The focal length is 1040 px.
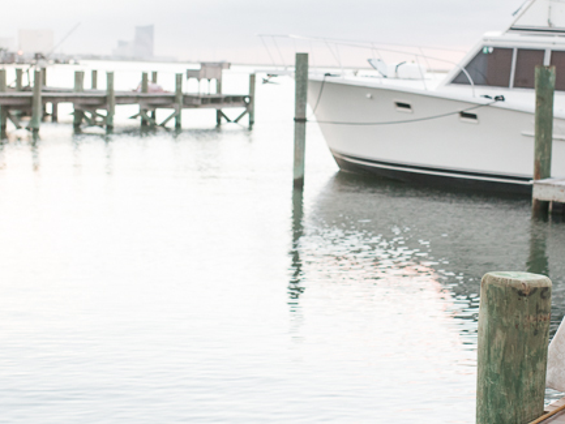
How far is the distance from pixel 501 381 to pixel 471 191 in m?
16.4

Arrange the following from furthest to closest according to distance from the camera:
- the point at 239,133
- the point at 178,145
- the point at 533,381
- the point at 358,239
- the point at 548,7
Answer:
the point at 239,133 > the point at 178,145 > the point at 548,7 > the point at 358,239 > the point at 533,381

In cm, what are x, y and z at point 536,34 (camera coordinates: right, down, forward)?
(497, -347, 1994)

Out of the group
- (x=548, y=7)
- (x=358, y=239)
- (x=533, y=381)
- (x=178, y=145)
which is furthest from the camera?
(x=178, y=145)

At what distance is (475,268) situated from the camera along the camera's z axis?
13161 millimetres

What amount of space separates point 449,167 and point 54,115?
25.6 metres

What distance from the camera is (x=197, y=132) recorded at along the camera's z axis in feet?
133

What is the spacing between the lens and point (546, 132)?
654 inches

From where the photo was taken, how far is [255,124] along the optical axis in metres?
49.7

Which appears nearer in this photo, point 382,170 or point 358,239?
point 358,239

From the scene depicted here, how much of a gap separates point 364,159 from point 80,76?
24005 millimetres

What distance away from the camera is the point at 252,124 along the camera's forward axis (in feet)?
147

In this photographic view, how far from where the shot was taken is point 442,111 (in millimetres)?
20127

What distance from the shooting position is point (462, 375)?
836cm

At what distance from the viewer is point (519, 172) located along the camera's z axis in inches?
779

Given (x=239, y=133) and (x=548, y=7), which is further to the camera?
(x=239, y=133)

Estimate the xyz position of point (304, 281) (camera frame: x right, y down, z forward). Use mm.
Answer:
(266, 809, 12205)

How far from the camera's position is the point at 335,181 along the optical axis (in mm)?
23249

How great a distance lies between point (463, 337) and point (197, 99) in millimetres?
34201

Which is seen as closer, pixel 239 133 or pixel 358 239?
pixel 358 239

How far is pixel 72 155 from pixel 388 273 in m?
17.2

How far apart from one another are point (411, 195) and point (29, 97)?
19.2 m

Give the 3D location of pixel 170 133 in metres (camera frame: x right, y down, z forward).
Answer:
(-4.15, -2.93, 39.07)
